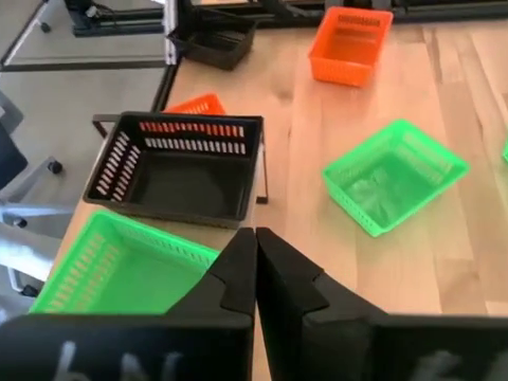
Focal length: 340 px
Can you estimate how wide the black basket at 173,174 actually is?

15.9 centimeters

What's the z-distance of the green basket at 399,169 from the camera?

50.5 centimeters

